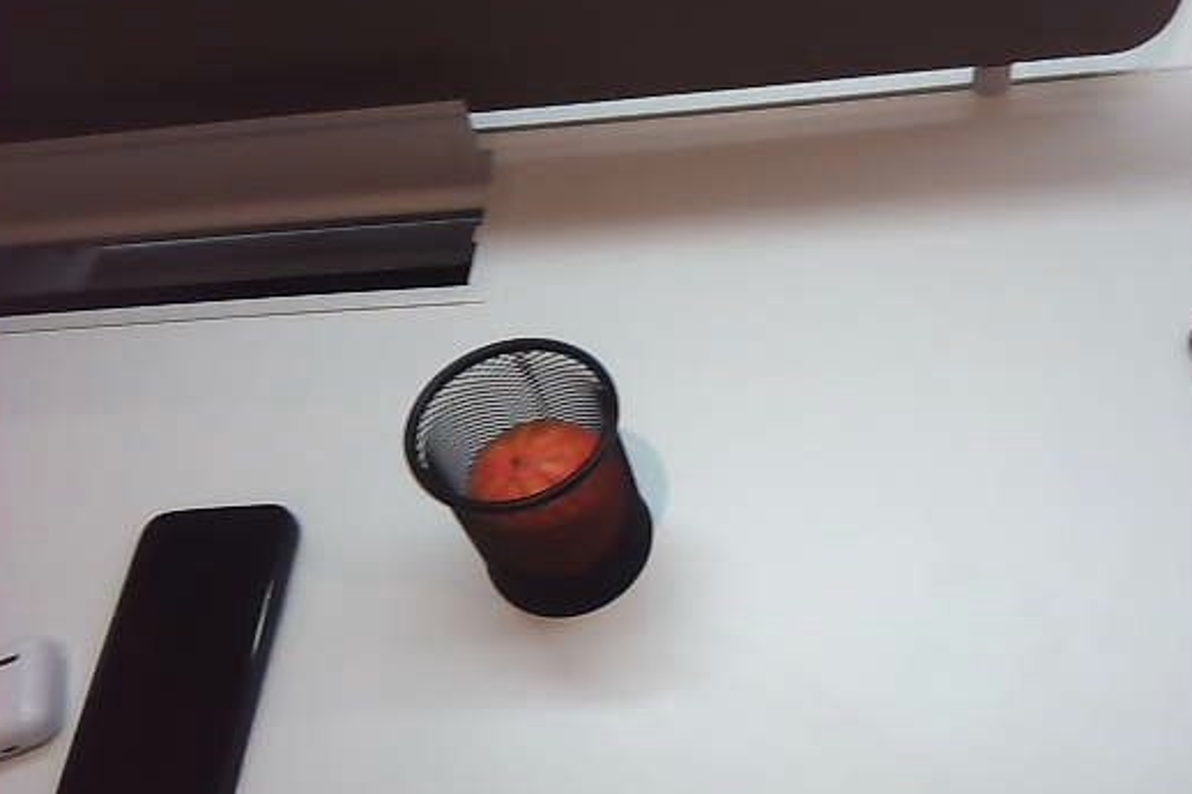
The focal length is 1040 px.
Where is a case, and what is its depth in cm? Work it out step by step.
Location: (17, 700)
Edge pixels: (20, 640), (20, 751)
Apparent size = 751 - 640 = 111 px
Actual size ≈ 5.5 cm
Distance from the camera = focal length · actual size / apparent size = 1040 · 5.5 / 111 = 51.5 cm
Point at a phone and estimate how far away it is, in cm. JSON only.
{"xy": [178, 666], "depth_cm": 49.6}
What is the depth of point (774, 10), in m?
0.614
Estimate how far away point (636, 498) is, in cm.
49.0
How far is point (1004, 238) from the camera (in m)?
0.596
